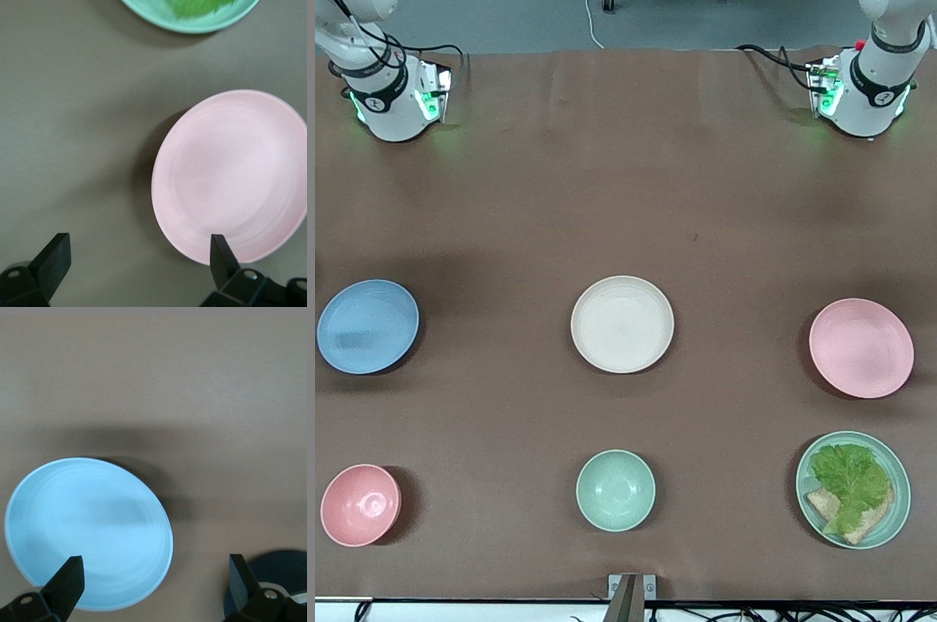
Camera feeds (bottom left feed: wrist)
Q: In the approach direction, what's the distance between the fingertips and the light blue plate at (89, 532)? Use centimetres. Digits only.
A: 14.6
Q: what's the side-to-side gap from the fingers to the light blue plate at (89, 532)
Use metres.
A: 0.094 to the left
